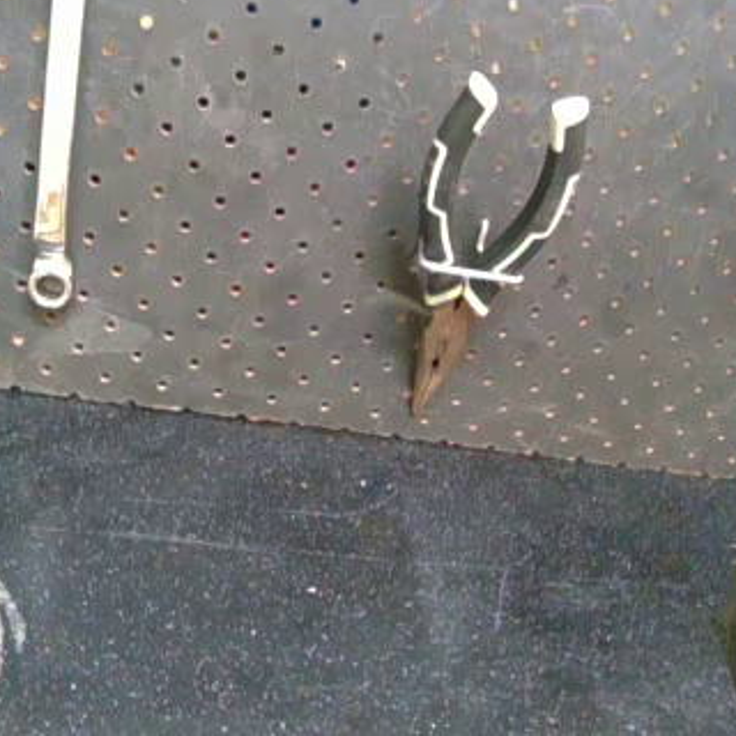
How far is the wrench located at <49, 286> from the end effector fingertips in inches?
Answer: Right now, the wrench located at <49, 286> is 10.7 inches from the gripper tips.
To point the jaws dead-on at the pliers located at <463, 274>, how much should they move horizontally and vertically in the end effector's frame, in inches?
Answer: Aligning the claw with the pliers located at <463, 274> in gripper coordinates takes 1.5 inches to the right and 2.1 inches down.
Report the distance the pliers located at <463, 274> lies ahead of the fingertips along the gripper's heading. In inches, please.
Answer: Moving straight along its axis, the tool tip reaches the level of the pliers located at <463, 274> after 9.3 inches.
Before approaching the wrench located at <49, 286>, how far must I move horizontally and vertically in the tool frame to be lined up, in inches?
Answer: The sideways and vertical offset from the gripper's axis to the wrench located at <49, 286> is 5.7 inches to the left and 2.3 inches down.
